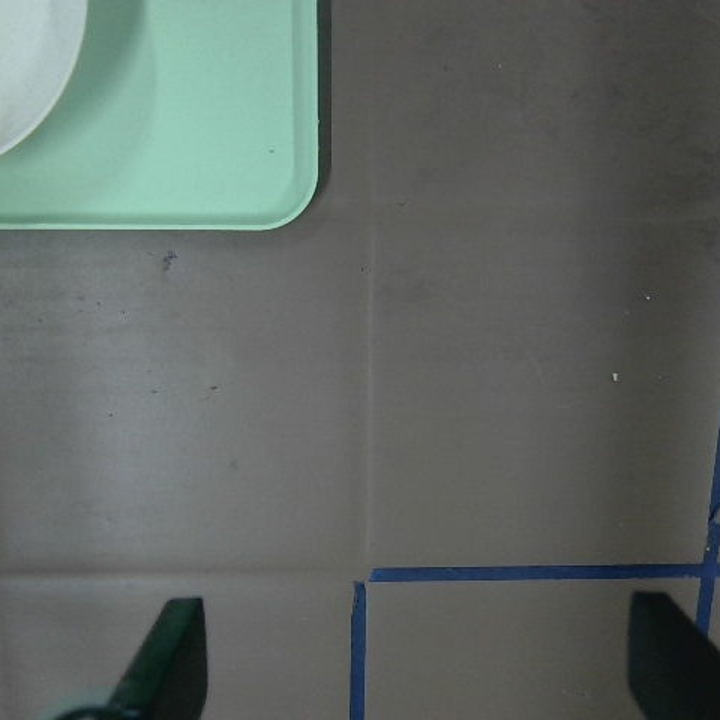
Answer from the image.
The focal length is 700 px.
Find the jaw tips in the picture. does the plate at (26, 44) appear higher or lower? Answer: Higher.
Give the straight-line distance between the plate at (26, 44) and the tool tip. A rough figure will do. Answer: 387mm.
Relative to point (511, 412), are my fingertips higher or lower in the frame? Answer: Lower.
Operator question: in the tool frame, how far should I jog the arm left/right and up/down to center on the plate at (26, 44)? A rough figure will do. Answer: Left 202mm / up 209mm.
